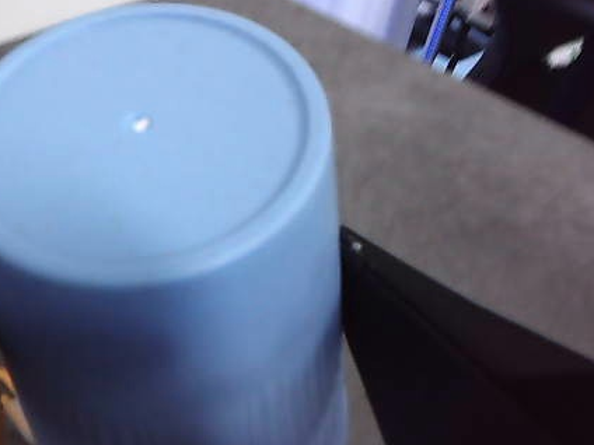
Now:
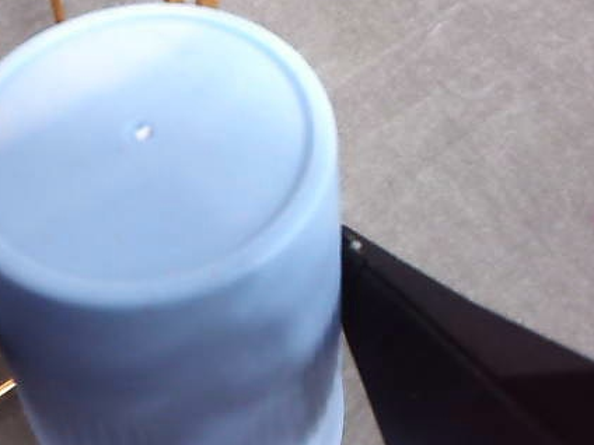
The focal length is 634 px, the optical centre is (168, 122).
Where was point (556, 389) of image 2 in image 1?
on the gripper
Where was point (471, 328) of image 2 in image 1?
on the gripper
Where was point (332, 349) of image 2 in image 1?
on the gripper
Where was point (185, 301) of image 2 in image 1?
moved
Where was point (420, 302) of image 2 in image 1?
on the gripper
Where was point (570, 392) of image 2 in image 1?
on the gripper
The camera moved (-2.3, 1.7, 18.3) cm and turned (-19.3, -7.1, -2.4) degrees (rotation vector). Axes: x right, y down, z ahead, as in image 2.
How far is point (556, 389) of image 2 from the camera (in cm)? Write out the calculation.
Match in image 1: it moves with the camera, so can't triangulate
Depth by eye ≈ 6.8 cm
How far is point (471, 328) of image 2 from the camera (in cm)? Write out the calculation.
Match in image 1: it moves with the camera, so can't triangulate
Depth by eye ≈ 8.9 cm
